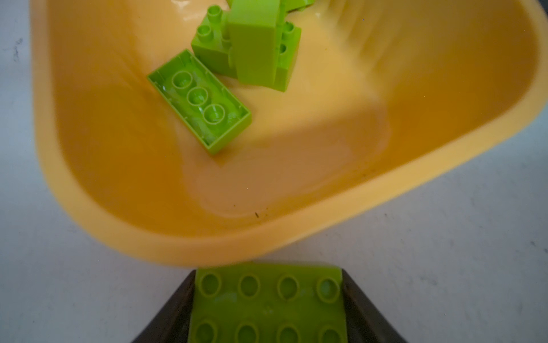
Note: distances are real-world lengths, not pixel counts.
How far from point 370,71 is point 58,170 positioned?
15.8 centimetres

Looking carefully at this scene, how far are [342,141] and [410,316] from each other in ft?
0.297

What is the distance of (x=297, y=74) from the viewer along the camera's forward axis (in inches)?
5.32

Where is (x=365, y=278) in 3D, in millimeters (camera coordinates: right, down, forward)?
(53, 52, 99)

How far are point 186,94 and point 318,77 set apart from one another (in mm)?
89

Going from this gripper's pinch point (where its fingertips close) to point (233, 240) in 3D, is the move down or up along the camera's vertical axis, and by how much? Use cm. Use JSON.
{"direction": "up", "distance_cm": 3.6}

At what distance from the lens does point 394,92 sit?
11.5 centimetres

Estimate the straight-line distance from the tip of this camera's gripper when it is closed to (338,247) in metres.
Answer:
0.045

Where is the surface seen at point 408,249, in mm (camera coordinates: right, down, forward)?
(79, 40, 103)

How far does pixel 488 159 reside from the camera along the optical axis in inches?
4.65

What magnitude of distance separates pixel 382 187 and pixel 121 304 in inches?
5.03

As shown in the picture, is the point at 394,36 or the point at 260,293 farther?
the point at 394,36

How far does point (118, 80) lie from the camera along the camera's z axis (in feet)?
0.306

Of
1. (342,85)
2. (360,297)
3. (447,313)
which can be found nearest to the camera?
(360,297)

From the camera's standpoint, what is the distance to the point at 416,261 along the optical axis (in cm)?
10.2

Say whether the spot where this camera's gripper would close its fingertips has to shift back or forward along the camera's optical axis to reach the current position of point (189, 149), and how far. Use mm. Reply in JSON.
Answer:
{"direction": "forward", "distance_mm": 24}

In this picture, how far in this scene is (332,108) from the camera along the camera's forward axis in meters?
0.126

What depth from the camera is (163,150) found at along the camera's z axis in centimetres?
10.9

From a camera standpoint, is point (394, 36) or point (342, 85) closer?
point (394, 36)

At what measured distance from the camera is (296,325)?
0.077 meters

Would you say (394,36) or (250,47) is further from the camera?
(394,36)

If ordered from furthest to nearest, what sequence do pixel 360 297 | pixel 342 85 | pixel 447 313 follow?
pixel 342 85, pixel 447 313, pixel 360 297

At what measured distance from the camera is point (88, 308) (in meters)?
0.097

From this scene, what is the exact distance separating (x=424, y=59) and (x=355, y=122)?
0.136 ft

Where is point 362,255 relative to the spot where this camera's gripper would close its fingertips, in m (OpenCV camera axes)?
(0.055, -0.008, 0.008)

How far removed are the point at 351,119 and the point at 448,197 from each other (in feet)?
0.228

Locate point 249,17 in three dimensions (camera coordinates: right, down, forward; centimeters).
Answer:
(-0.5, -5.7, 7.7)
